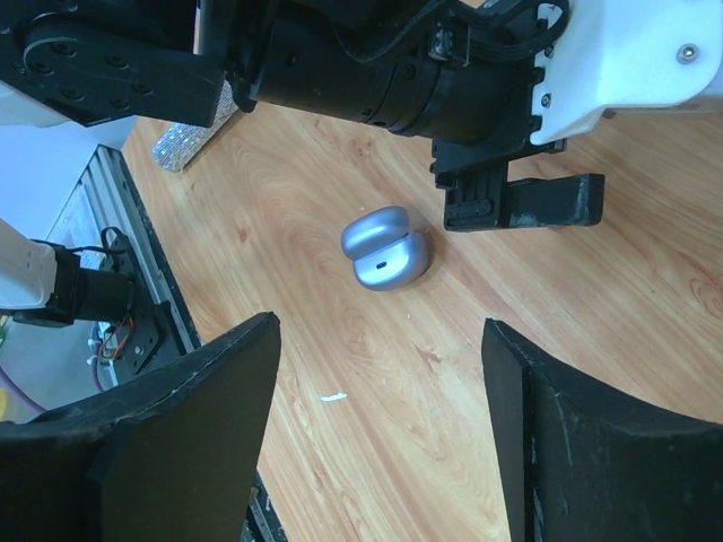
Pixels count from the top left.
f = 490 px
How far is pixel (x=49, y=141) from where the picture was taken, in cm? About 77.3 cm.
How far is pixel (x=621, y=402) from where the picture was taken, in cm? About 7.8 cm.
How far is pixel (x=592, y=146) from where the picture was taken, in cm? About 30.2 cm.
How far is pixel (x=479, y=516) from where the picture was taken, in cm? About 30.9 cm.
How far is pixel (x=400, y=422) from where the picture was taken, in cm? About 35.9 cm.
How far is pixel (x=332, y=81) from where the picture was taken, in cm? About 18.1 cm.
